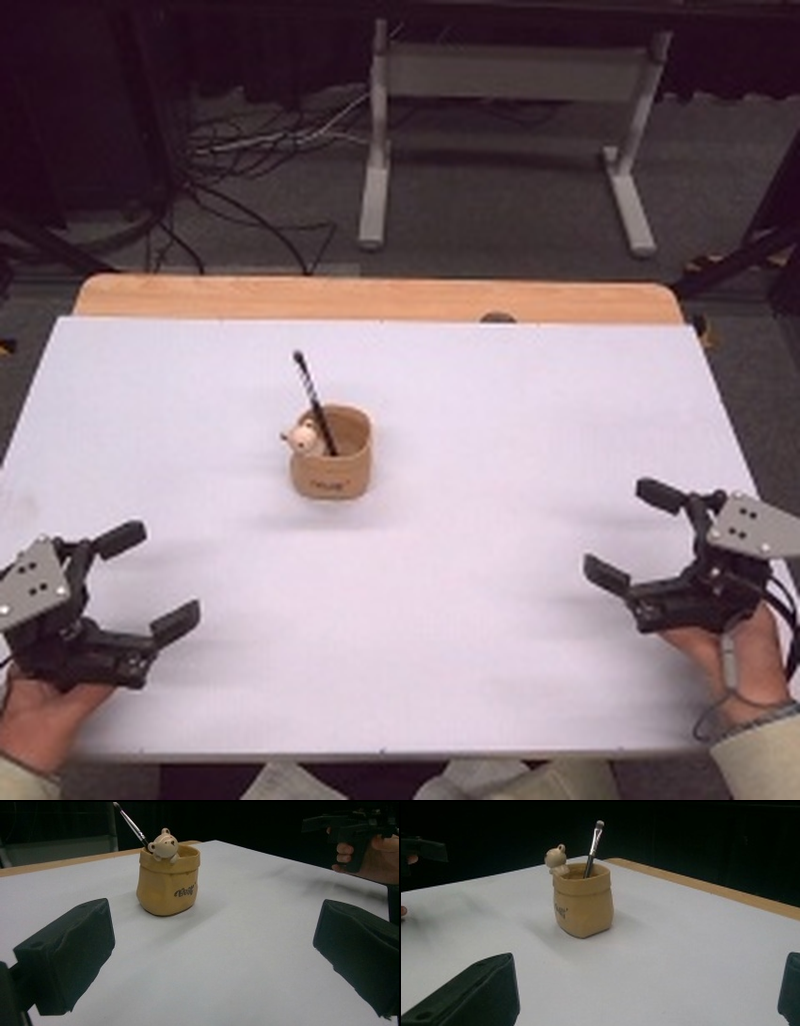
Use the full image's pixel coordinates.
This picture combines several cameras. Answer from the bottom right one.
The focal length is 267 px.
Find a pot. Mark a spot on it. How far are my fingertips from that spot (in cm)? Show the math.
Where the fingertips would meet: at (643, 964), depth ≈ 11.2 cm
Pot: at (583, 899), depth ≈ 31.6 cm
Ahead = object depth − fingertip depth = 31.6 − 11.2 = 20.4 cm
Right of the fingertips ≈ -5.5 cm
Down from the fingertips ≈ -6.2 cm
Total distance = √(ahead² + right² + down²) = √(20.4² + (-5.5)² + (-6.2)²) = 22.0 cm
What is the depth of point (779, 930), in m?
0.355
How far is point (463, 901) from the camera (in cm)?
46.5
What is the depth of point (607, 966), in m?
0.292
